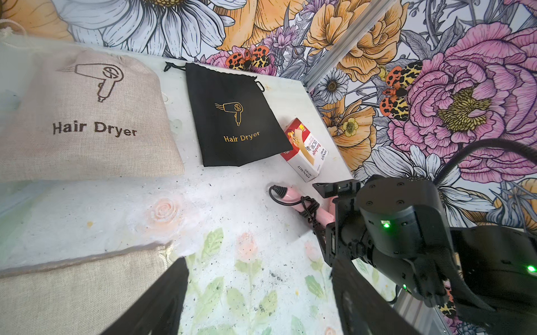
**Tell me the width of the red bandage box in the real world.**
Roughly 12.9 cm.

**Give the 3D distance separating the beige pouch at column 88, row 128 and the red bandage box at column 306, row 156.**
Roughly 41.3 cm.

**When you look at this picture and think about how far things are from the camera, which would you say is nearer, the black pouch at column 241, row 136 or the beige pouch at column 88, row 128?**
The beige pouch.

